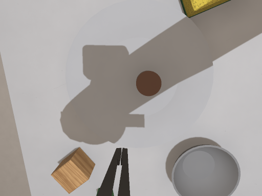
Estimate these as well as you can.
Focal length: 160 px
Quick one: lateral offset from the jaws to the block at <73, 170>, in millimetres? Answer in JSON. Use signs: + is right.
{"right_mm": -78}
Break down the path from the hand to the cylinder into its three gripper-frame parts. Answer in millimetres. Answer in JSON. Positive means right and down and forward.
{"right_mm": 29, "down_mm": -48, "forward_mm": 92}
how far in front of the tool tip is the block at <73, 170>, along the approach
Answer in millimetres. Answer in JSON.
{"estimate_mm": 83}
